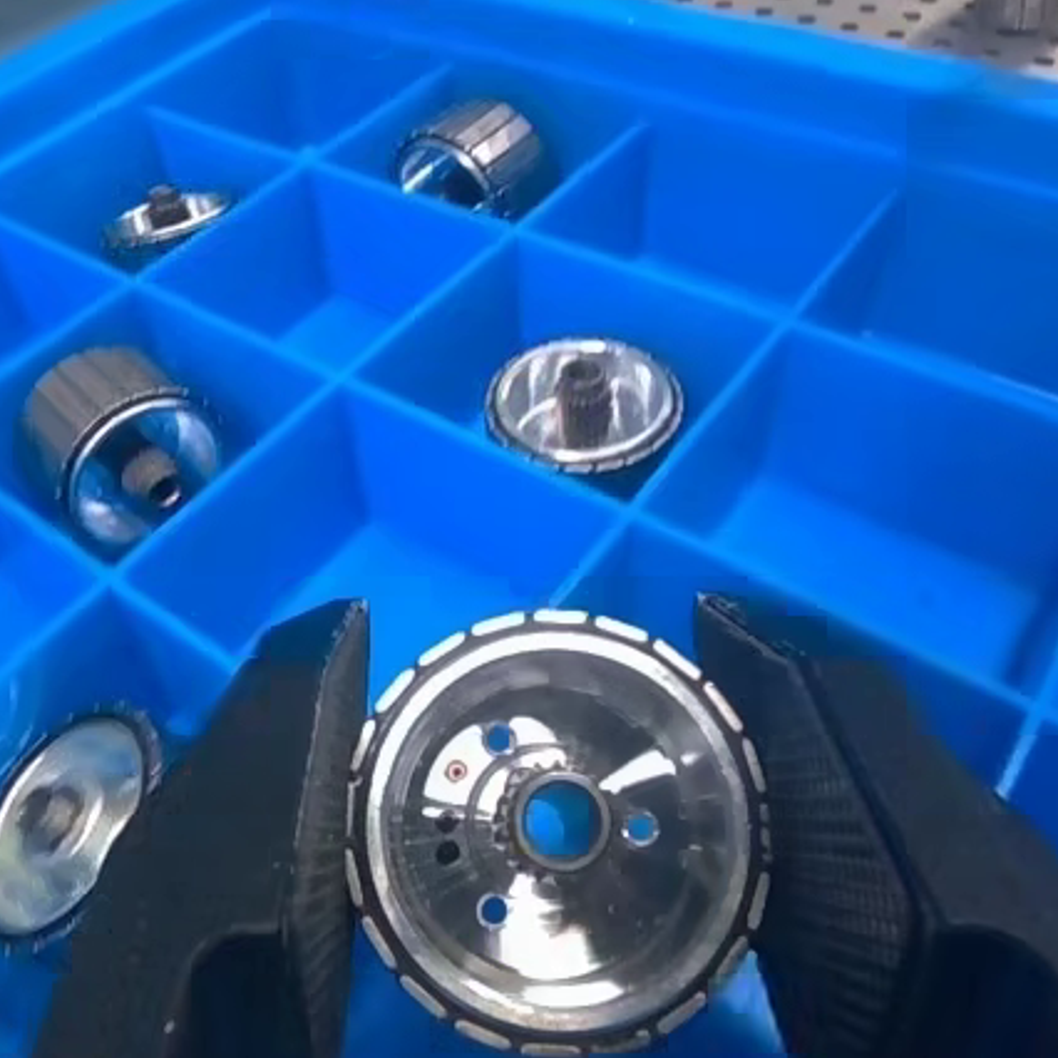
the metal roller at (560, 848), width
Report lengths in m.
0.037 meters
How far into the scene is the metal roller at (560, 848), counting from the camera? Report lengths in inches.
3.5 inches
